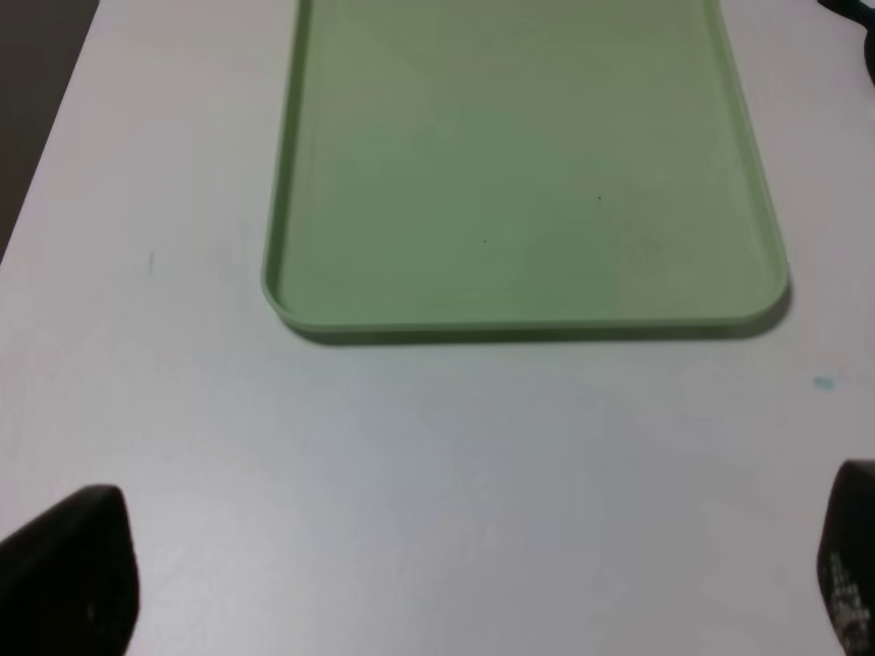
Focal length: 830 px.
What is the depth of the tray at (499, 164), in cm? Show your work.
Actual span ~ 25.9 cm
Edges: (278, 167), (760, 167)
Span in pixels = 760 - 278 = 482 px
Depth = focal length * actual span / span in pixels = 830 * 25.9 / 482 = 44.6 cm
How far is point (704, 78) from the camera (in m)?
0.490
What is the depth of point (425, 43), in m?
0.510
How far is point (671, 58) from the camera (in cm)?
50.0
